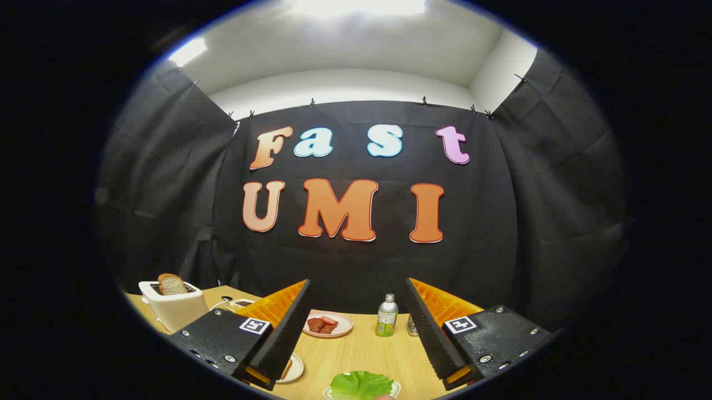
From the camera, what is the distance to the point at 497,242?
73.8cm

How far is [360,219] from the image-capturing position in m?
0.846

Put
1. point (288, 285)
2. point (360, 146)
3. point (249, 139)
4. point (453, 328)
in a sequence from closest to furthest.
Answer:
point (453, 328), point (288, 285), point (360, 146), point (249, 139)

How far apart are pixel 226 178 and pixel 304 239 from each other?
0.839 metres

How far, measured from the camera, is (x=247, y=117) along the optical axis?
1238 mm

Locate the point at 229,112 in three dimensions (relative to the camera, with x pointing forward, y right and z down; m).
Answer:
(1.297, -1.406, -1.165)

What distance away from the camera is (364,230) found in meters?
0.831

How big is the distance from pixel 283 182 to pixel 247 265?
609 mm

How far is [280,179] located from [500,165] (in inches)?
51.65

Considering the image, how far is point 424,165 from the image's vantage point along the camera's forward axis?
0.897m

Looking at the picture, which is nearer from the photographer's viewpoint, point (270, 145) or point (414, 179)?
point (414, 179)

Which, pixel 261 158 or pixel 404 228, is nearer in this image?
pixel 404 228

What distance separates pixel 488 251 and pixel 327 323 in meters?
0.823

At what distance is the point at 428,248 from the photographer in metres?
0.786

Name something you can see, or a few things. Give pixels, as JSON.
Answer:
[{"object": "small white plate", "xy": [293, 368]}, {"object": "wooden desk", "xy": [361, 350]}]

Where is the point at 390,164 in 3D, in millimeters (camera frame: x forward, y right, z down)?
(917, 152, -254)

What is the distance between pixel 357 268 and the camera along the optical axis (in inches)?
31.22

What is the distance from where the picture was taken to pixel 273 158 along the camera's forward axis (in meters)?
1.033
